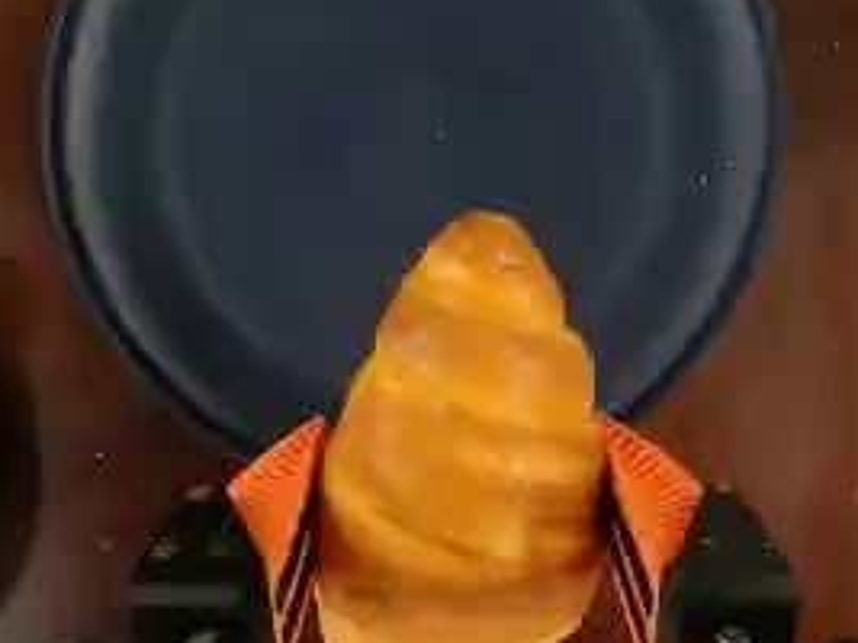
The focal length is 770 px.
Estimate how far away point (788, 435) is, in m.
0.283
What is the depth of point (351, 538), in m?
0.159
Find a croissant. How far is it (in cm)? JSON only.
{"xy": [461, 477], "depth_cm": 15.2}
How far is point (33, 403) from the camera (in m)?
0.296
